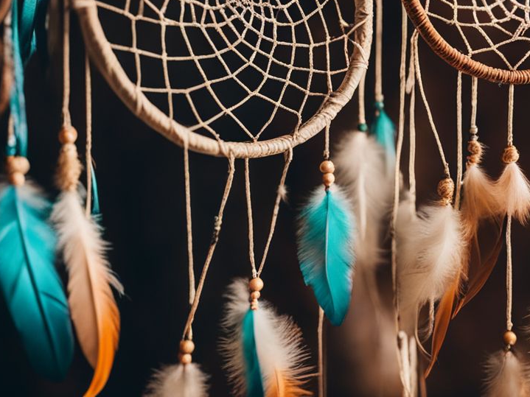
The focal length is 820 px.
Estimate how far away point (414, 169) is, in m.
0.628
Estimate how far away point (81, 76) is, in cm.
56.4
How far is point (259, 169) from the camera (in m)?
0.604
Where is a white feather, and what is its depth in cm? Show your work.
Location: (365, 191)
Edges: (356, 130), (375, 264)
Size in pixels = sqrt((375 - 356)**2 + (264 - 130)**2) = 135 px
Real size ~ 9.5 cm
Distance = focal length * real size / size in pixels = 820 * 9.5 / 135 = 57.7 cm
